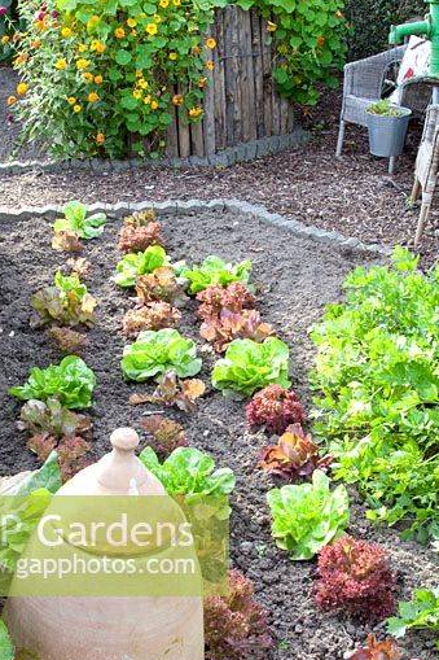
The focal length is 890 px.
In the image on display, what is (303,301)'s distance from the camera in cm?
432

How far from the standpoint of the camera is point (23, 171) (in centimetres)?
637

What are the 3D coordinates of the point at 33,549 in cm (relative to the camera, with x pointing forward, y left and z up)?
(169, 34, -40)

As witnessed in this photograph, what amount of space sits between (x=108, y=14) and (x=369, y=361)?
367 cm

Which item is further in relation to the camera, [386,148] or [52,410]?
[386,148]

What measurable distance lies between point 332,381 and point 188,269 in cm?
141

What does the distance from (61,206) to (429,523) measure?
343 cm

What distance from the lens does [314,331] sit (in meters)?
3.70

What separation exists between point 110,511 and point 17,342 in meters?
2.36

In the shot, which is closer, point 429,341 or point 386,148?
point 429,341

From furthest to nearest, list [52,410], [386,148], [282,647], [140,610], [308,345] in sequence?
[386,148]
[308,345]
[52,410]
[282,647]
[140,610]

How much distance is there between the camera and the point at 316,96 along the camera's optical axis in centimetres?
715

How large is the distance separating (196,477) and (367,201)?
3.61m

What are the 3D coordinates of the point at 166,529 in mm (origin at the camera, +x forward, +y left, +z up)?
(1613, 94, -355)

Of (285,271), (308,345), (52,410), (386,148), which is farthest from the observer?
(386,148)

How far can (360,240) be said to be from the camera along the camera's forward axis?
17.2 ft

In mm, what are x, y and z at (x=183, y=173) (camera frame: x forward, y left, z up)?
(6453, 262, 1136)

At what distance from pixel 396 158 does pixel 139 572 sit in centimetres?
571

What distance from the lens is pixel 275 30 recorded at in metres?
6.70

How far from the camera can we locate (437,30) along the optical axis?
5668 mm

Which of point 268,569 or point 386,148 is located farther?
point 386,148

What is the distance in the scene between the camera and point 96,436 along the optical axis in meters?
3.29

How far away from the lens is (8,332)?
3.94m
